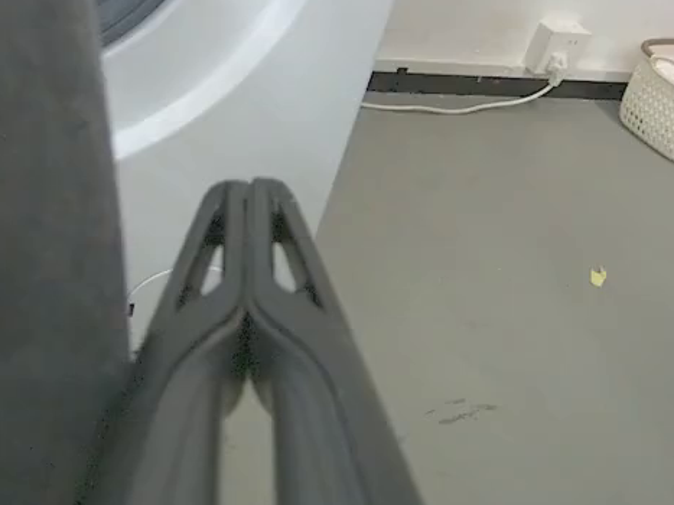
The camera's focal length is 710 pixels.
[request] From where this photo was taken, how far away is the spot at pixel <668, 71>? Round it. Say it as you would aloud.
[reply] One hundred twenty-eight centimetres.
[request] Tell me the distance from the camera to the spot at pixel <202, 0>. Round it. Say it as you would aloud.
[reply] Forty-six centimetres.
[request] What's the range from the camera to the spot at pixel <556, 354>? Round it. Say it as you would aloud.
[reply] Eighty-eight centimetres.
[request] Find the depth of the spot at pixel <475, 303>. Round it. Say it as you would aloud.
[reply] Ninety-one centimetres.
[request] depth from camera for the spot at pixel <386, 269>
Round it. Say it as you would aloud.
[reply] Ninety-one centimetres.
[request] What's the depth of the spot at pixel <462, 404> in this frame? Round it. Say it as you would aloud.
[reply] Seventy-nine centimetres.
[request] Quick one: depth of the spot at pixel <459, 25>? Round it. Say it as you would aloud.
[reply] One hundred twenty centimetres.
